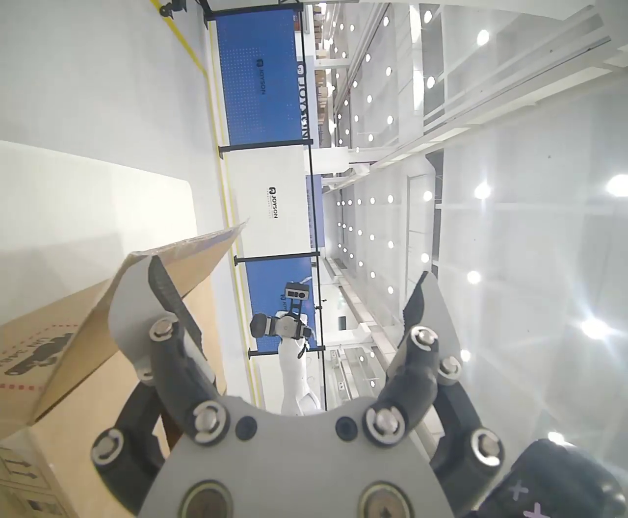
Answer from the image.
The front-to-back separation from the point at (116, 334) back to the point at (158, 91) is 1.5 metres.
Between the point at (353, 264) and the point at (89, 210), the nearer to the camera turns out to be the point at (89, 210).
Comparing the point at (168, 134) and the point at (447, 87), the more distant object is the point at (447, 87).
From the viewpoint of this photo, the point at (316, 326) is 3.5 metres away.
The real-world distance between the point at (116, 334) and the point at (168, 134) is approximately 2.1 metres.
